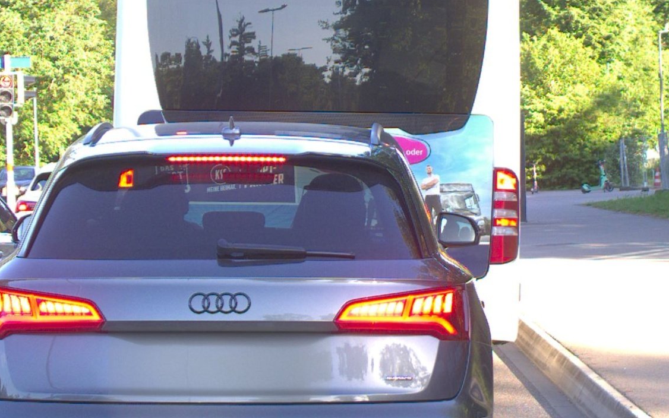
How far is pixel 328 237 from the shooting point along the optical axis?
6.68m

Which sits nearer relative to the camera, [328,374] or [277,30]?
[328,374]

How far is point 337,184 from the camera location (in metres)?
6.97

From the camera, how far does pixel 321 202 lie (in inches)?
270

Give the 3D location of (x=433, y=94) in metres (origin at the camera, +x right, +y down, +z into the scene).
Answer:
(0.60, -0.69, 12.33)

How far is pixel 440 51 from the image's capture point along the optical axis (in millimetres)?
12336

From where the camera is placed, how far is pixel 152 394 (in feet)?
21.6

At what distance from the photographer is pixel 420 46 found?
12.3m

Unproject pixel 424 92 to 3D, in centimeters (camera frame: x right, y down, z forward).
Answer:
(55, -70, 1232)

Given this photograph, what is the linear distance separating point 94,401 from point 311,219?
36.3 inches

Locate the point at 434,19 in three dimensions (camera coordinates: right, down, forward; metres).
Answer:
(0.60, -1.14, 12.26)

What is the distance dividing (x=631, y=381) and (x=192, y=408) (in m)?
6.26

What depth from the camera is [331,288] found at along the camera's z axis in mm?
6679

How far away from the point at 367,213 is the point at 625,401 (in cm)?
493

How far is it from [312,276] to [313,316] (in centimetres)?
15

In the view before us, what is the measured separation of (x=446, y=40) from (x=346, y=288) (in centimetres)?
581

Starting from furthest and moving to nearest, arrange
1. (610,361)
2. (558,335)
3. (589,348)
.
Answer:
(558,335) → (589,348) → (610,361)

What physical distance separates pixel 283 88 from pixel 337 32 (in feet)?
1.53

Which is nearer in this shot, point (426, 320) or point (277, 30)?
point (426, 320)

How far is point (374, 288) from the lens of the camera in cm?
662

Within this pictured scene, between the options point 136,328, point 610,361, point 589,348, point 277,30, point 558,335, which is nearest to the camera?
point 136,328

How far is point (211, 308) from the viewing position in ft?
21.7

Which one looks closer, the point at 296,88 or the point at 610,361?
the point at 296,88
